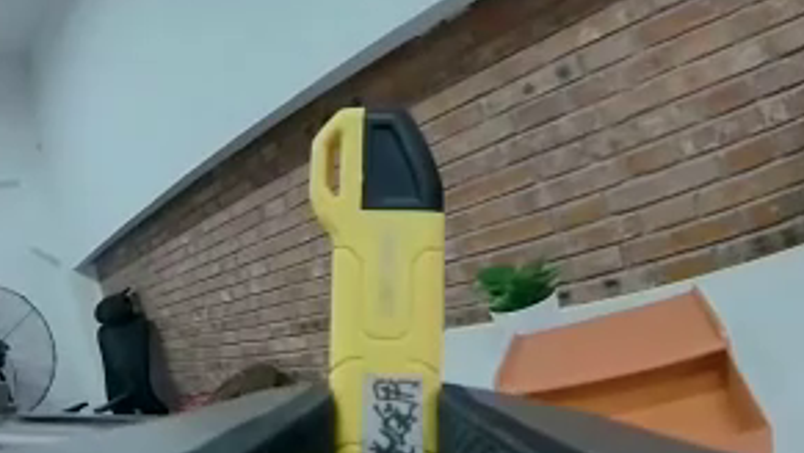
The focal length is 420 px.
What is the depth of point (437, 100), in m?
1.045
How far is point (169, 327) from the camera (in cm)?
203.5
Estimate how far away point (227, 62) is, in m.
1.277
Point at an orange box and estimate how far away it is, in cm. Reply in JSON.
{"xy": [658, 368], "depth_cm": 35.4}
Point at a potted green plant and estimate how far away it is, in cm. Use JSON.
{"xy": [518, 291], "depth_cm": 59.8}
